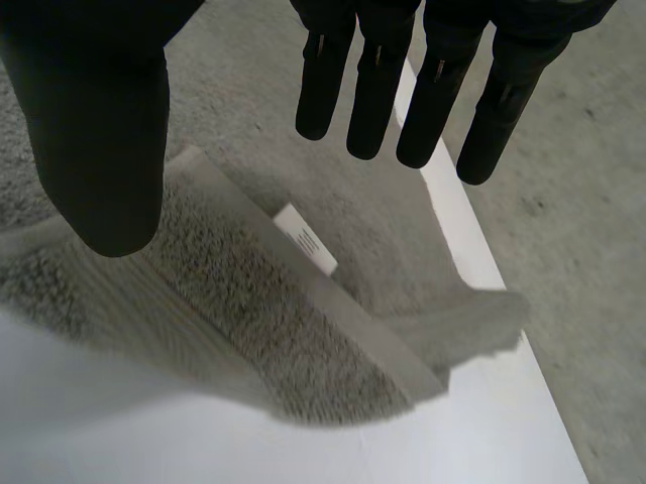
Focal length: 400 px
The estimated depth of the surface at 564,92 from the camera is 18.7 inches.
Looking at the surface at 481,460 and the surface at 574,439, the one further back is the surface at 574,439.
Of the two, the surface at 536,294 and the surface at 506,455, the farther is the surface at 536,294.
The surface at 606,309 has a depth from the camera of 17.3 inches.
